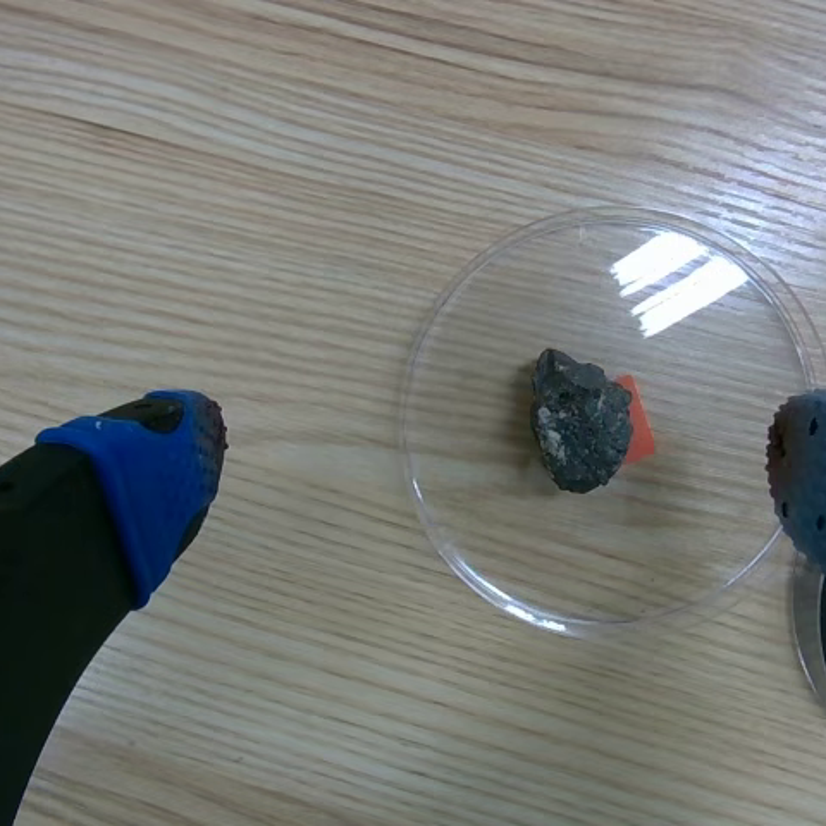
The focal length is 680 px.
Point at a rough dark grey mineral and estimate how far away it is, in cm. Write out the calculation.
Pixel: (580, 417)
Opposite edges: (582, 363), (582, 493)
Span in pixels = 493 - 363 = 130 px
Physical span ≈ 2.8 cm
Distance = focal length × physical span / span in pixels = 680 × 2.8 / 130 = 14.6 cm
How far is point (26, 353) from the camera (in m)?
0.166
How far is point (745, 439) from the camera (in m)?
0.157
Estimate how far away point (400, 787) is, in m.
0.161
